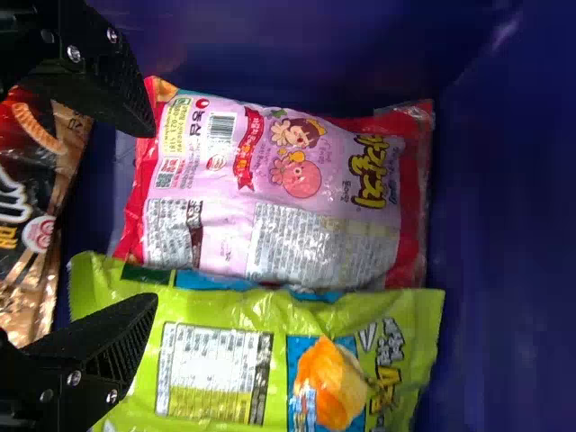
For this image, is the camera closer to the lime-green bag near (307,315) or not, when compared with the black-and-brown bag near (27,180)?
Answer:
yes
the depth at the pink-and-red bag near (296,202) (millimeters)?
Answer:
239 mm or so.
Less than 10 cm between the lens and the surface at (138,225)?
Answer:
no
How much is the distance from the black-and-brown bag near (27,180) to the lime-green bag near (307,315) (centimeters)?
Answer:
roughly 21.9 cm
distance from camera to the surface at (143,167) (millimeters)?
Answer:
Maybe 257 mm.
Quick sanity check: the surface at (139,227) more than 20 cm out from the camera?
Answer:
yes
